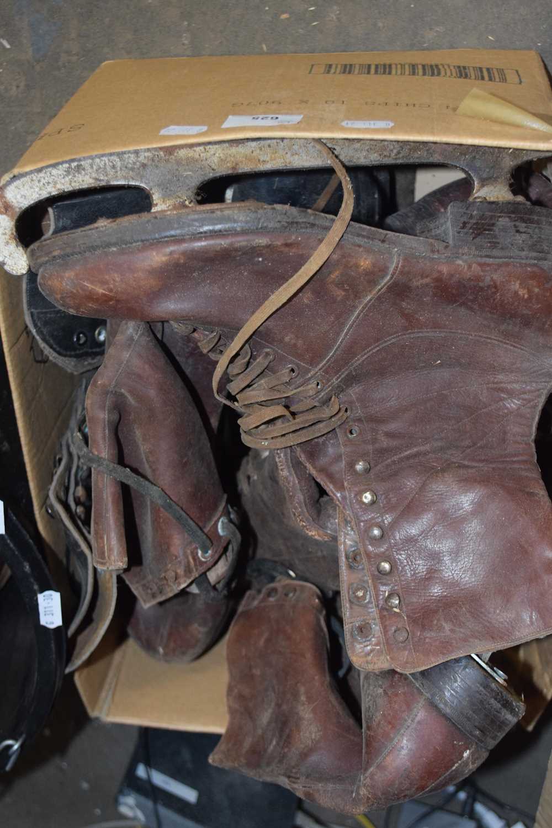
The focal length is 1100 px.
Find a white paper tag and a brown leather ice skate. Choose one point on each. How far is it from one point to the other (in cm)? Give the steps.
White paper tag: pixel (260, 120), depth: about 59.0 cm
Brown leather ice skate: pixel (322, 725), depth: about 74.1 cm
Gap across the image: about 36.9 cm
Depth gap = 74.1 - 59.0 = 15.1 cm
Straight-line distance = sqrt(gap across the image^2 + depth gap^2) = sqrt(36.9^2 + 15.1^2) = 39.9 cm
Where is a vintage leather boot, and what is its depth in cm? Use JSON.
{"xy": [138, 523], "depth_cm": 72.4}
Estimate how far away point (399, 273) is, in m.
0.608
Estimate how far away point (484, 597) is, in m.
0.633
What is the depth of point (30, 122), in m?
0.748
